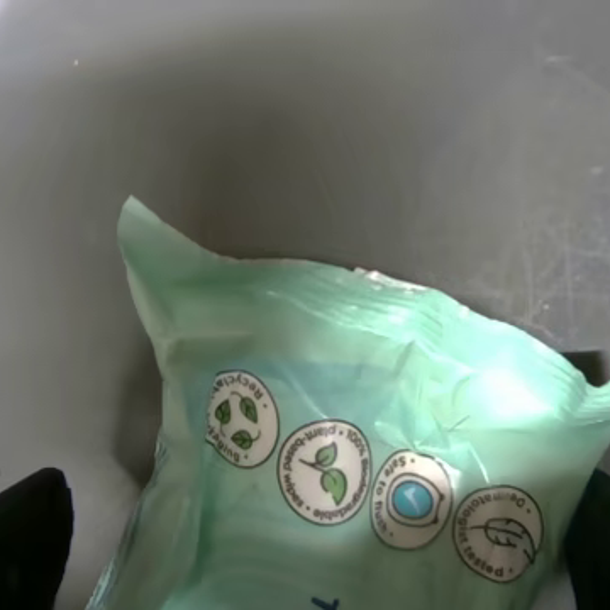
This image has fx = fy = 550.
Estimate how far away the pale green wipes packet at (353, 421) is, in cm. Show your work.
True size ≈ 7.1 cm
Edge pixels: (163, 407), (609, 440)
Apparent size = √((609 − 163)² + (440 − 407)²) = 447 px
Depth = focal length × true size / apparent size = 550 × 7.1 / 447 = 8.7 cm
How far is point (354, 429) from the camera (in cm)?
8.7
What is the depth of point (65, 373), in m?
0.12
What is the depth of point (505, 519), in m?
0.08
